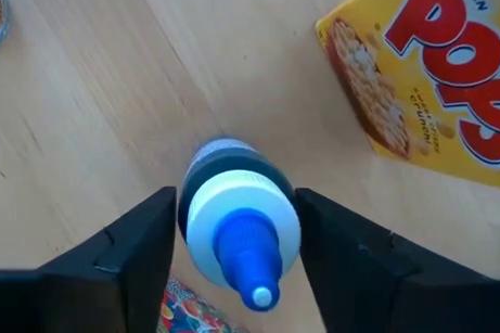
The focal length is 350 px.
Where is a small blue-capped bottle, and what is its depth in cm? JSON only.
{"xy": [238, 215], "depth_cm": 7.8}
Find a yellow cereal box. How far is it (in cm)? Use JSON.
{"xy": [433, 39], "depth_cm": 10.0}
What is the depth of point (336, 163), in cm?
17.5
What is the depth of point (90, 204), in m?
0.177
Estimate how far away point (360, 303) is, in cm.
6.8
